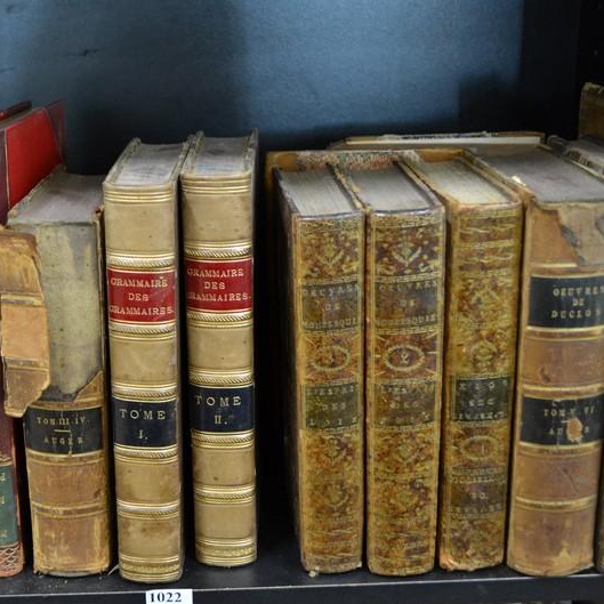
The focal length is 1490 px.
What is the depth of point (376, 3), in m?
0.910
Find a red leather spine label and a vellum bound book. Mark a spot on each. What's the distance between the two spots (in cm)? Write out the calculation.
Red leather spine label: pixel (141, 296), depth ≈ 72.9 cm
Vellum bound book: pixel (144, 359), depth ≈ 74.0 cm
Difference in the image plane ≈ 3.1 cm
Depth difference = 74.0 - 72.9 = 1.1 cm
Total distance = sqrt(difference in the image plane^2 + depth difference^2) = sqrt(3.1^2 + 1.1^2) = 3.3 cm
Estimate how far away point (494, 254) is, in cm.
72.5
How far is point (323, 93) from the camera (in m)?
0.930
